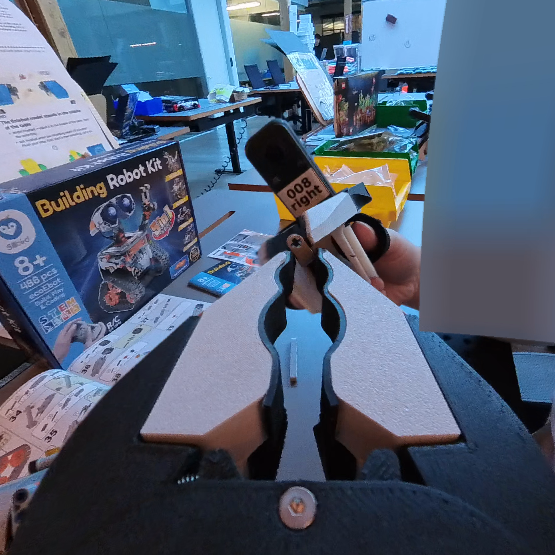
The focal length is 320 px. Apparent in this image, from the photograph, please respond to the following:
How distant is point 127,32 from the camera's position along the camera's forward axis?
4.852 meters

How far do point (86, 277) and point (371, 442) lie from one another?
0.472 meters

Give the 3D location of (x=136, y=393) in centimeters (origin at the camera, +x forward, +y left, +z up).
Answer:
(7.6, 3.1, -2.7)

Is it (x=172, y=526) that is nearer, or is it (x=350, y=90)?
(x=172, y=526)

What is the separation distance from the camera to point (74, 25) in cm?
423.5

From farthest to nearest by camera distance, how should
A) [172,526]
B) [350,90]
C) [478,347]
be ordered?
[350,90] → [478,347] → [172,526]

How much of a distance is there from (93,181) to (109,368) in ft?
0.784

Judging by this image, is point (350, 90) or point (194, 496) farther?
point (350, 90)

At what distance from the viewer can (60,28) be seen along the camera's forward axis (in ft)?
8.871

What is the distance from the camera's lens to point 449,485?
2.07 inches

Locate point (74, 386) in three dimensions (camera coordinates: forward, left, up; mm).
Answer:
(405, 235, -130)

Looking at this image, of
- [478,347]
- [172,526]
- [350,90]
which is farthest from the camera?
[350,90]

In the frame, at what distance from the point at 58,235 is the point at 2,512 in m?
0.320

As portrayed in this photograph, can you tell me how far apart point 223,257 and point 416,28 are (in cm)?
384.6

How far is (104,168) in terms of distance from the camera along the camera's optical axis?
0.447m

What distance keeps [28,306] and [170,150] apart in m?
0.304

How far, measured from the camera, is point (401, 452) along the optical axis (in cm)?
6.0

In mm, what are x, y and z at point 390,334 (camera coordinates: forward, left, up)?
(85, -32, -16)

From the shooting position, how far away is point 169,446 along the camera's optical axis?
6.5 centimetres

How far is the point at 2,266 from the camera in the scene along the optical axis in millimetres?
364

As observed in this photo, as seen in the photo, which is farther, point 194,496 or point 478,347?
point 478,347

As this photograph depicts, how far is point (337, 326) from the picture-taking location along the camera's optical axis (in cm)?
9.4

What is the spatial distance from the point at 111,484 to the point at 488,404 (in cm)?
7.5
